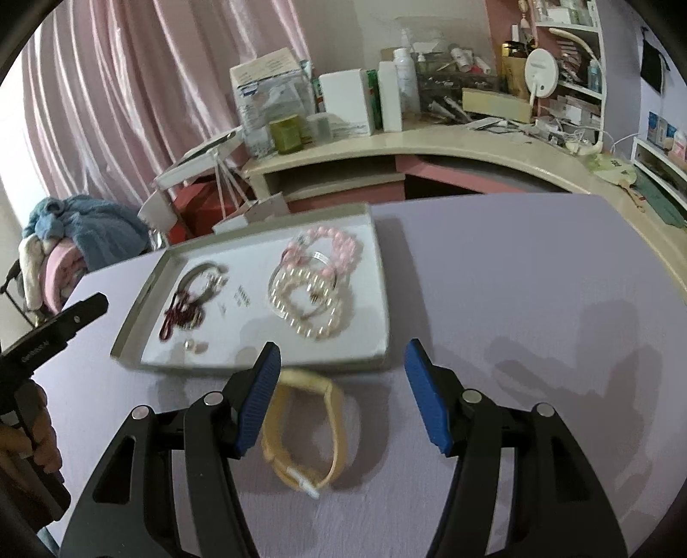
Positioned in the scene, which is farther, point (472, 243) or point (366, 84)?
point (366, 84)

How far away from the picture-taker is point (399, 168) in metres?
0.61

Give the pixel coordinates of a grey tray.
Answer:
(381, 300)

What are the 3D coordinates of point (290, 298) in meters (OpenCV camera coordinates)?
(-0.048, 0.018, 0.244)

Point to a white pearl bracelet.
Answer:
(309, 313)

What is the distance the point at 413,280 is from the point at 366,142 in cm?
48.0

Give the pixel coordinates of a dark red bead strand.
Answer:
(178,315)

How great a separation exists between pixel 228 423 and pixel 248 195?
0.66 meters

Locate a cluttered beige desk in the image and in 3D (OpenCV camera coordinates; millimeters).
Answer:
(429, 145), at (192, -295, 513)

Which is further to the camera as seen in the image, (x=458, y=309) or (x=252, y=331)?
(x=252, y=331)

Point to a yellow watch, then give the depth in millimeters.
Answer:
[300, 434], 155 millimeters

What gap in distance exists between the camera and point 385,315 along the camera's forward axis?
0.622 feet

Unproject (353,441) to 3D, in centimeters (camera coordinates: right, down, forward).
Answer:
(0.7, 10.4, 14.7)

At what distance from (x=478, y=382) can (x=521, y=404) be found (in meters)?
0.04

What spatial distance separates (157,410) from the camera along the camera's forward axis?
0.581 feet

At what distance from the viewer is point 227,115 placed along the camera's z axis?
2.461ft

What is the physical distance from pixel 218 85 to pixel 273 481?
1.05 metres

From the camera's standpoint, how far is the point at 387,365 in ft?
0.59

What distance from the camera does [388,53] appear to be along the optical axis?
65.7 cm

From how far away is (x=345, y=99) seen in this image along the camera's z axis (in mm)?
549

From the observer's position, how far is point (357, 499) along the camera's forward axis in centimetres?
11.8

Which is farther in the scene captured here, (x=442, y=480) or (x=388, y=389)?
(x=388, y=389)
